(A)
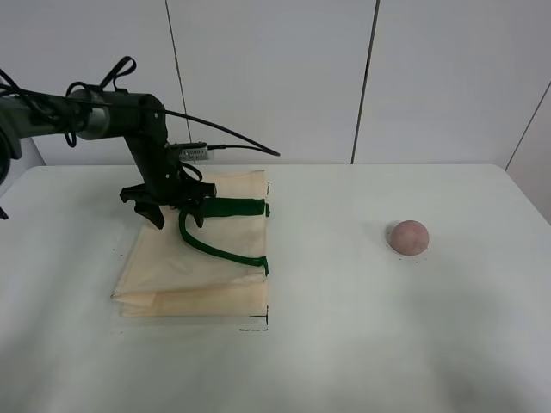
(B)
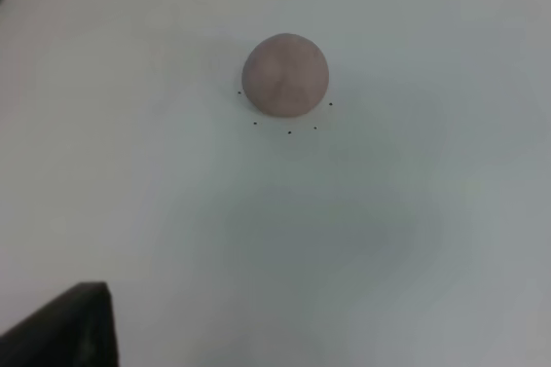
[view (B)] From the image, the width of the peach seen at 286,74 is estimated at 0.067 m.
